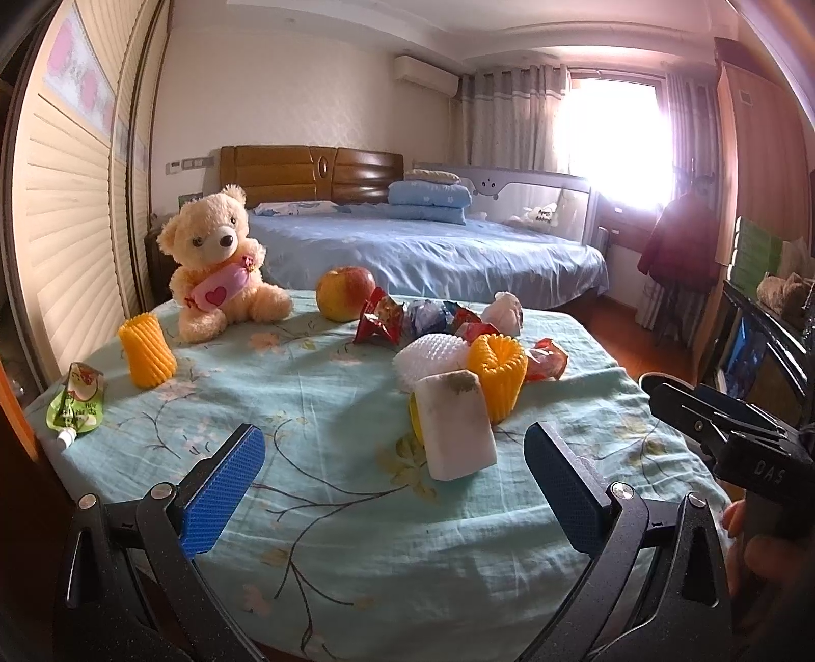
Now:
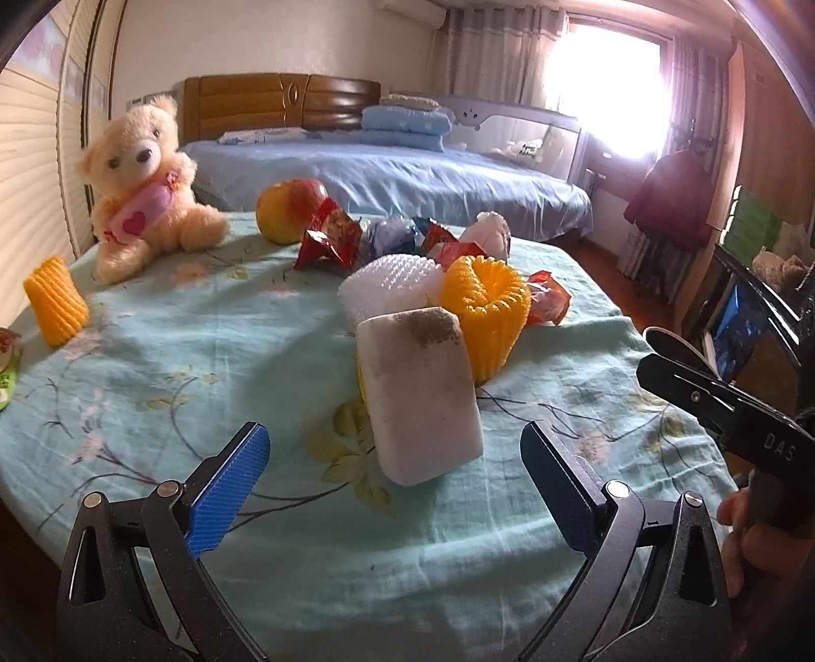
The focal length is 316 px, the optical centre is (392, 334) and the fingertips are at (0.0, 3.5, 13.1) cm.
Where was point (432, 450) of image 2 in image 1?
[463, 459]
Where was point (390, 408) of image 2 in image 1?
[437, 432]
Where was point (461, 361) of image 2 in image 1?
[480, 403]
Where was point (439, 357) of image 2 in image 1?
[467, 400]
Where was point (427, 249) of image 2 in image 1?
[456, 327]
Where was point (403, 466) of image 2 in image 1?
[445, 469]
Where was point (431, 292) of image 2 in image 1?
[460, 360]
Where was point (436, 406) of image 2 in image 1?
[466, 431]
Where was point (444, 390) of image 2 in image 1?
[471, 422]
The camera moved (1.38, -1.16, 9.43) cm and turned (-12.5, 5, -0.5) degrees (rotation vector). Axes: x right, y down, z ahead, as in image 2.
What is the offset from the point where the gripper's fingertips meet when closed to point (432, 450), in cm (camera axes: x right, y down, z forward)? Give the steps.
Same point in image 1: (463, 459)
Lens distortion: too large to triangulate
Estimated depth ≈ 13.6 cm
Right of the camera ≈ 1.8 cm
Down from the camera ≈ 5.3 cm
From the fingertips = (right, down, depth) - fingertips = (1.8, 5.3, 13.6) - (0.0, 3.5, 13.1) = (1.8, 1.8, 0.5) cm
If I closed now, would that point be between the fingertips? no
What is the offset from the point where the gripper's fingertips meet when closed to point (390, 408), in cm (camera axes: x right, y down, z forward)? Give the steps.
Same point in image 1: (437, 432)
Lens distortion: too large to triangulate
Estimated depth ≈ 13.3 cm
Right of the camera = (x - centre x) · depth / focal length = (390 - 392) · 13.3 / 316 = -0.1 cm
Down from the camera = (y - centre y) · depth / focal length = (408 - 334) · 13.3 / 316 = 3.1 cm
From the fingertips = (right, down, depth) - fingertips = (-0.1, 3.1, 13.3) - (0.0, 3.5, 13.1) = (-0.1, -0.4, 0.2) cm
If I closed now, would that point be between the fingertips? yes
